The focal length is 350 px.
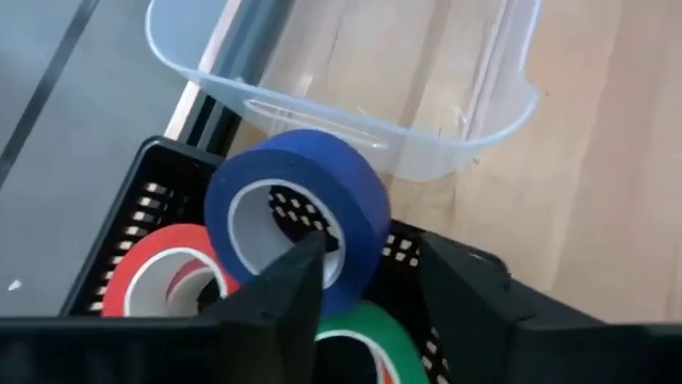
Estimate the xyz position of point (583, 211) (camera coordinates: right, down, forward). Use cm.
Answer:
(11.8, 0.8, 16.8)

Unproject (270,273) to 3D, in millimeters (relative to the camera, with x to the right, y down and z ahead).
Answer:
(-16, 17, 77)

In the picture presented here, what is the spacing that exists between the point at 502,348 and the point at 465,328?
0.049 ft

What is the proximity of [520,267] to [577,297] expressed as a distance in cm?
2.8

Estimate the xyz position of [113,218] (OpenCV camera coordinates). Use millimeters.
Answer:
(-96, 10, 143)

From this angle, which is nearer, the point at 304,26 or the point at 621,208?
the point at 621,208

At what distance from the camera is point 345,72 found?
201 millimetres

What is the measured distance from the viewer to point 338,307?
0.365 ft

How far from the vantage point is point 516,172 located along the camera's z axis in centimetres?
17.7

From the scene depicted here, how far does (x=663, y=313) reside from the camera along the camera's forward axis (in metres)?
0.15

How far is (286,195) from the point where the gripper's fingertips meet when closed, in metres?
0.04

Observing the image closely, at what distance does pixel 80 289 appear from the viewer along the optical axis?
13.8 centimetres

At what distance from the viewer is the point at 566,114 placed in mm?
179

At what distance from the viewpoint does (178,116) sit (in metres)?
0.21

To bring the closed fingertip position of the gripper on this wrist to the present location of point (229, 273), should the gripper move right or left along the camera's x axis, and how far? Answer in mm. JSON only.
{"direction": "left", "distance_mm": 49}

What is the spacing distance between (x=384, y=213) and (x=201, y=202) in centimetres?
11.2

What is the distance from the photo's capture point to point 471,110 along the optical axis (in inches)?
7.35

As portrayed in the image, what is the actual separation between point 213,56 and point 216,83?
5.9 centimetres

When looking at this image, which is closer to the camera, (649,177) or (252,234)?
(252,234)

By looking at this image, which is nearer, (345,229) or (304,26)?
(345,229)

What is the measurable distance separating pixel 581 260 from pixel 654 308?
0.04 metres

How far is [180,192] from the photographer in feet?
0.54

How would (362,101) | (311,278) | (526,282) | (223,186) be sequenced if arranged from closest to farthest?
(311,278)
(223,186)
(526,282)
(362,101)

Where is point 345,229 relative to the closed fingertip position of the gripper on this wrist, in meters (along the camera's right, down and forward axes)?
(-0.009, -0.009, -0.010)

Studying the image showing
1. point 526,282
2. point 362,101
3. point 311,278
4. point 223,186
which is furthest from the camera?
point 362,101

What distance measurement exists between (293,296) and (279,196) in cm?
6.5

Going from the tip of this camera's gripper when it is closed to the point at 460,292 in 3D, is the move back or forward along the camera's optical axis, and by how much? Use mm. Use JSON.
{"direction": "back", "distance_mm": 32}
